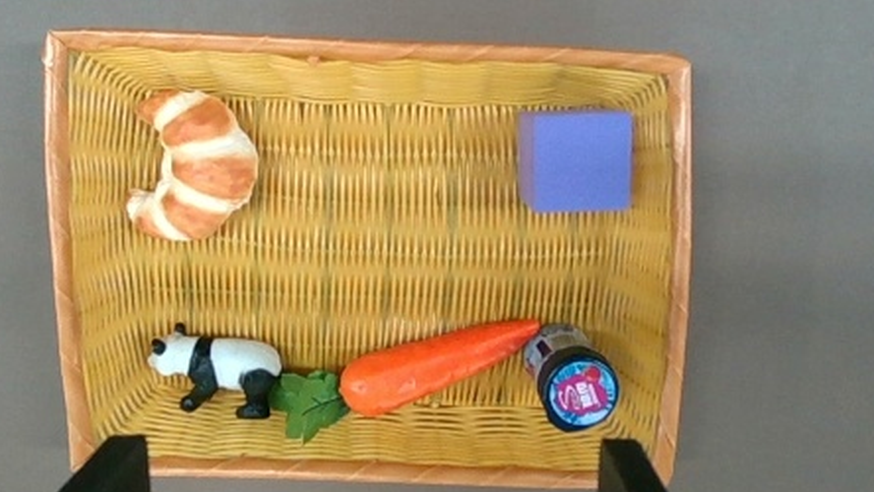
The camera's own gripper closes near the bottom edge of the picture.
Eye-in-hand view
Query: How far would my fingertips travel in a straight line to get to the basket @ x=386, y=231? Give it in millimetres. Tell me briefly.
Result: 375 mm.
